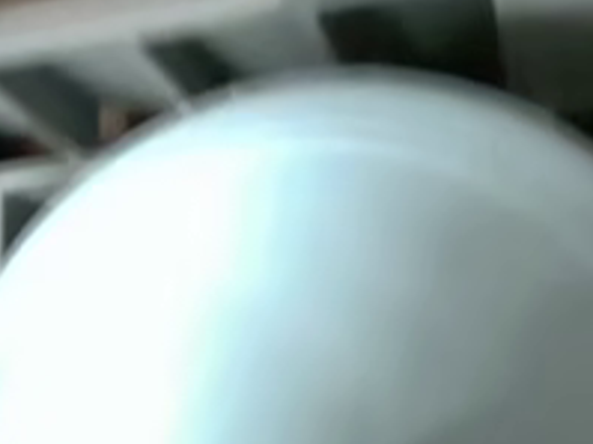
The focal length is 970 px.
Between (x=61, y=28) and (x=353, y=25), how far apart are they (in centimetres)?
4.8

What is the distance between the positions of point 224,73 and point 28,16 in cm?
3.5

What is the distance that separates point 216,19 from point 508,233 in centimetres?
7.0

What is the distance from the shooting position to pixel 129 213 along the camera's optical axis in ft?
0.364

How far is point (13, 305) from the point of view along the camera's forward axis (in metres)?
0.113

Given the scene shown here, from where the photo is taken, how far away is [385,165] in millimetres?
105

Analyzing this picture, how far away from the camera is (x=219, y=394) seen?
0.104 metres

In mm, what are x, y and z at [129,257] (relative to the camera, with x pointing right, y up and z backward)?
(-19, -4, -110)

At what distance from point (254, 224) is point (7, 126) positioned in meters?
0.125

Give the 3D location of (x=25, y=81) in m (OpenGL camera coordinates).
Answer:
(-0.050, 0.026, -0.183)

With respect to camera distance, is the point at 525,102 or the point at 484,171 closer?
the point at 484,171

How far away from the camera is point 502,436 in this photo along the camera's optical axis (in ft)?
0.319

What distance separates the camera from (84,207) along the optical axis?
11.3cm

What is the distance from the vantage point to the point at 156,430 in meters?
0.105

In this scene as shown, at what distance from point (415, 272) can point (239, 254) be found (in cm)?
1.9

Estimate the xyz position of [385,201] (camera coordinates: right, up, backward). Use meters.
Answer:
(0.010, 0.002, -0.105)

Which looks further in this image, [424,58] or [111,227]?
[424,58]

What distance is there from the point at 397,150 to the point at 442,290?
0.016 metres

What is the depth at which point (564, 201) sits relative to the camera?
0.101 m

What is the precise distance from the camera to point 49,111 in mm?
195

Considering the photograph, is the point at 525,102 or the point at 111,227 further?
the point at 525,102
